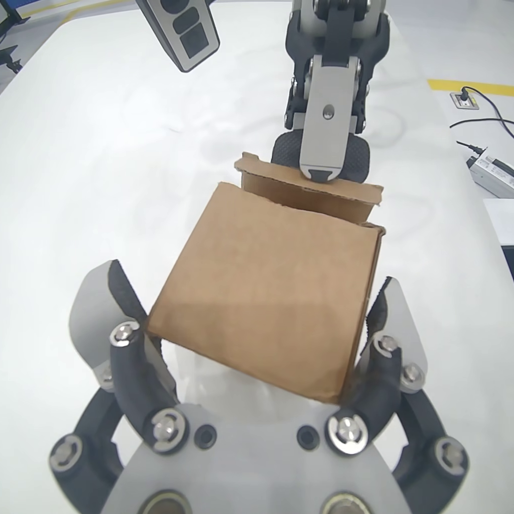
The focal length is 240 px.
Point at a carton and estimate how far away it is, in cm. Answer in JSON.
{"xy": [264, 295], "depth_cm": 9.9}
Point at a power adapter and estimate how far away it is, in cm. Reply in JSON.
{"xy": [500, 174], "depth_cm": 86.0}
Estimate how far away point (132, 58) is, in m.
0.321
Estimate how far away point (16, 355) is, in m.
0.167
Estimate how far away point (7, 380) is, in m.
0.159
